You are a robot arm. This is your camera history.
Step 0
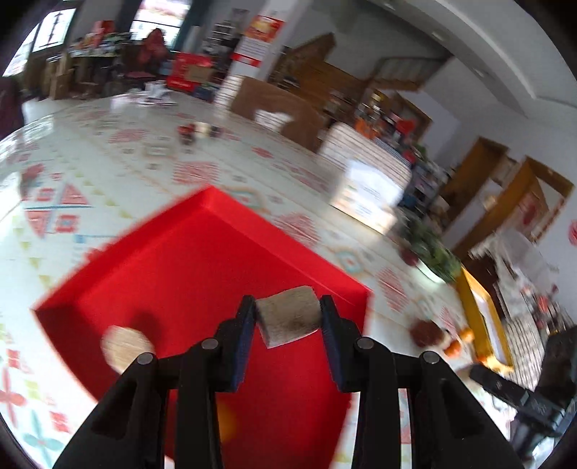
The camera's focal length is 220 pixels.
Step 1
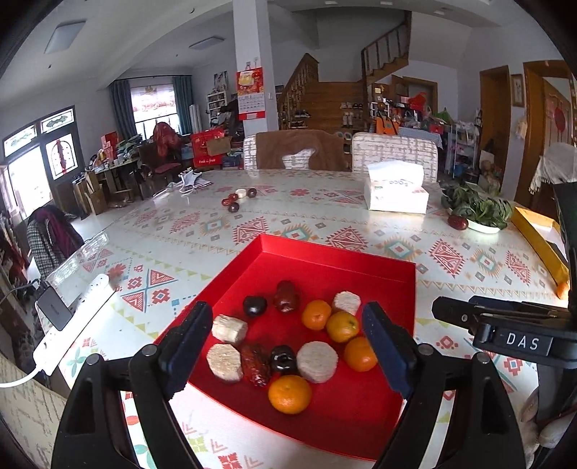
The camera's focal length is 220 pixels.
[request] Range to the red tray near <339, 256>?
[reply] 30.1 cm
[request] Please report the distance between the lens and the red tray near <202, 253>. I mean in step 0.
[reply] 22.0 cm
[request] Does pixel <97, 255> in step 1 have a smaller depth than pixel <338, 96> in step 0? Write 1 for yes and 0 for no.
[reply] 1
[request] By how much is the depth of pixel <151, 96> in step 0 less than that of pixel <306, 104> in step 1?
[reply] 315.5 cm
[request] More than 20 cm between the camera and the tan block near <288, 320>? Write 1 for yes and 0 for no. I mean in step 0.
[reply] 0
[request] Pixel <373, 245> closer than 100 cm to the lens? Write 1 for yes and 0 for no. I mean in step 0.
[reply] 1
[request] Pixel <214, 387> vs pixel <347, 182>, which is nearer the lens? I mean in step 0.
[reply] pixel <214, 387>
